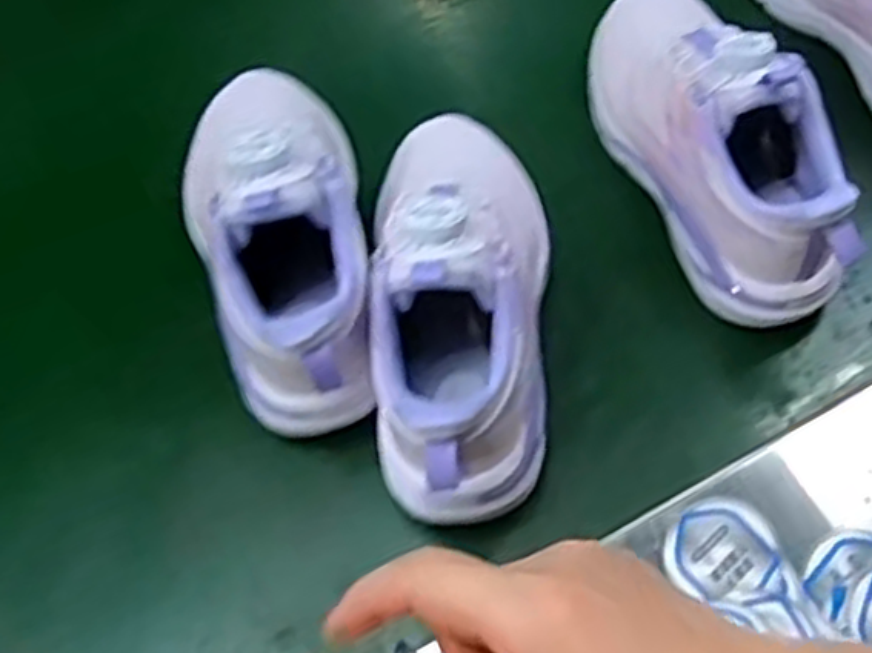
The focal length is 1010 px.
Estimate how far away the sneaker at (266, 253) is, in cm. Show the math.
Opposite edges: (255, 69), (302, 438)
Actual size parallel to the image plane ≈ 18.3 cm
Size in pixels = sqrt((302 - 255)^2 + (438 - 69)^2) = 372 px
Depth = focal length * actual size / size in pixels = 1010 * 18.3 / 372 = 49.7 cm
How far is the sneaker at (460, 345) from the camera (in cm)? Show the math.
Opposite edges: (465, 115), (452, 526)
Actual size parallel to the image plane ≈ 19.5 cm
Size in pixels = sqrt((465 - 452)^2 + (526 - 115)^2) = 411 px
Depth = focal length * actual size / size in pixels = 1010 * 19.5 / 411 = 47.9 cm
